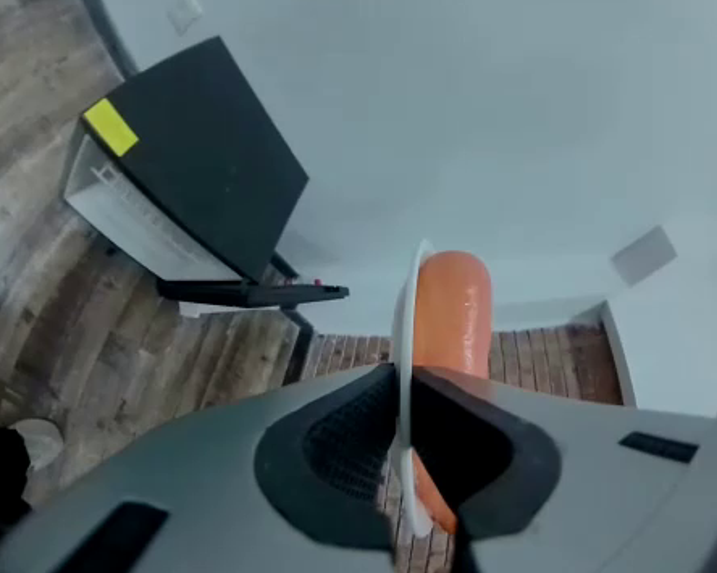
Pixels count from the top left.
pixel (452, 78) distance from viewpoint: 36.1 centimetres
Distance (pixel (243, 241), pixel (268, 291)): 12.2 centimetres
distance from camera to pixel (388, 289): 97.9 centimetres
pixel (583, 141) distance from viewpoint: 37.0 centimetres
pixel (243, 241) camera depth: 45.7 centimetres
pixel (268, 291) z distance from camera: 52.5 centimetres
